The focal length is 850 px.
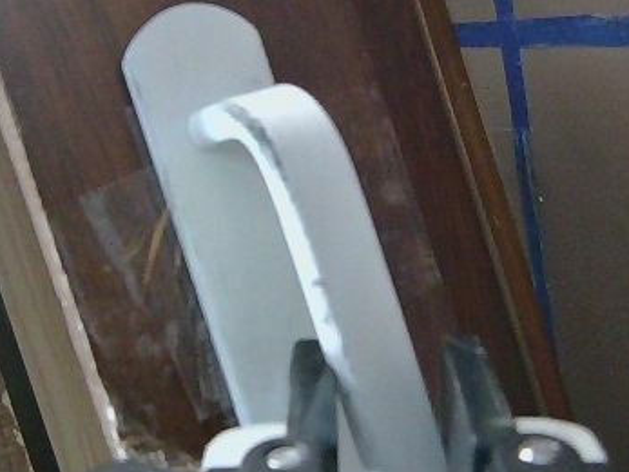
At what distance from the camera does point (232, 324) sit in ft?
0.537

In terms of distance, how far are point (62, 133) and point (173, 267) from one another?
0.033 meters

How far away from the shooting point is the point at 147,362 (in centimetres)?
16.5

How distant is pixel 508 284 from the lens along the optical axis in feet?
1.066

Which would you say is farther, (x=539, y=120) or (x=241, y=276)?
(x=539, y=120)

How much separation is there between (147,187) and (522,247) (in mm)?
199

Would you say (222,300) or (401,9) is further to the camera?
(401,9)

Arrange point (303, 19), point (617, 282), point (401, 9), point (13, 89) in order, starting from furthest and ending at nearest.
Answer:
point (401, 9)
point (617, 282)
point (303, 19)
point (13, 89)

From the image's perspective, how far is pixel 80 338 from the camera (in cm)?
16.0

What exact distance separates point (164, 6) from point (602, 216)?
0.182 meters

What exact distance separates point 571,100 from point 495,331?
0.310ft

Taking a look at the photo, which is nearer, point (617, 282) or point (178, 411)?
point (178, 411)

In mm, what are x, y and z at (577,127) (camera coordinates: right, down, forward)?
(89, -36, 283)

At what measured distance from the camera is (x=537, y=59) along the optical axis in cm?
28.6

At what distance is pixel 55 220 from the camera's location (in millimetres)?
158

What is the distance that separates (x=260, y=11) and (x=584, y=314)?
0.641 ft

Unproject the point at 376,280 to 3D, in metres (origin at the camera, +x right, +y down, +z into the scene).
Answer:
(0.010, 0.007, 0.141)

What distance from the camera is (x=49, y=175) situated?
157mm

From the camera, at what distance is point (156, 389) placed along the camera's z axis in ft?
0.542

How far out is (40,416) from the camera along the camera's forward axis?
266 millimetres

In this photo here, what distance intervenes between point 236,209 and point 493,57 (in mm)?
173

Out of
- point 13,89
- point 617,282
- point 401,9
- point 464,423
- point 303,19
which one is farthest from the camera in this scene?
point 401,9

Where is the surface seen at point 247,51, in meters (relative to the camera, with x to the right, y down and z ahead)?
(-0.013, -0.037, 0.166)
